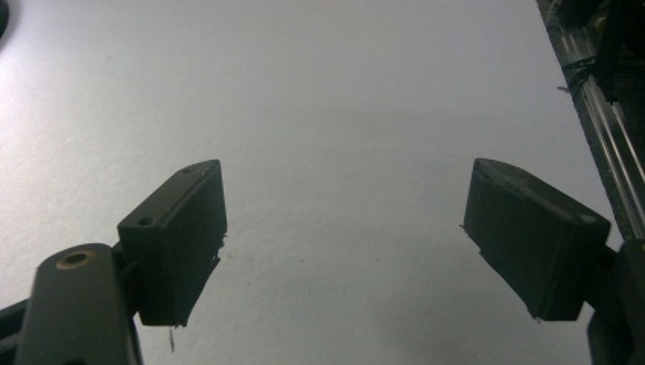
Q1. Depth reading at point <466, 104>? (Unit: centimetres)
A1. Around 15.9 cm.

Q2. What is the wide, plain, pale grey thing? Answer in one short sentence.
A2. It is a flat, empty work surface.

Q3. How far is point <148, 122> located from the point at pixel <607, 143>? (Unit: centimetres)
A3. Around 110.7 cm.

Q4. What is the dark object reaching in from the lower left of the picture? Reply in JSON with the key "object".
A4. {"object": "gripper finger"}

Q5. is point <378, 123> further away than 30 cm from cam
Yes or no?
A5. No.

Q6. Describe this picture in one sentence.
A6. Two dark gripper fingers are held apart over a plain, pale surface, with some dark and clear, shiny items along the right edge.

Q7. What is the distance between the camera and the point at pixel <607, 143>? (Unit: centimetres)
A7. Around 87.3 cm.

